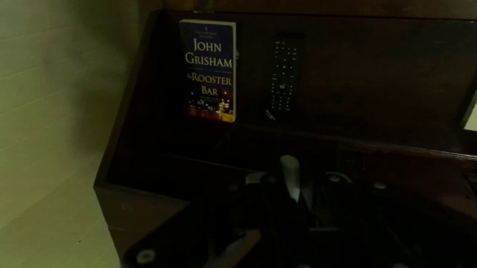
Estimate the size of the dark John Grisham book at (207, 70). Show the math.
Actual size ≈ 19.4 cm
Edge pixels: (207, 20), (207, 118)
Size in the image = 118 - 20 = 98 px
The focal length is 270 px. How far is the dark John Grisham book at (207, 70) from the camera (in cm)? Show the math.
Distance = focal length × actual size / size in the image = 270 × 19.4 / 98 = 53.4 cm
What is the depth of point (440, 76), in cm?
44.1
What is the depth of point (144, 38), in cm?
50.7
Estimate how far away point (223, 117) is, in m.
0.57
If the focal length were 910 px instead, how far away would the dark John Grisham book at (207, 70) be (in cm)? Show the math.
Distance = focal length × actual size / size in the image = 910 × 19.4 / 98 = 180.1 cm
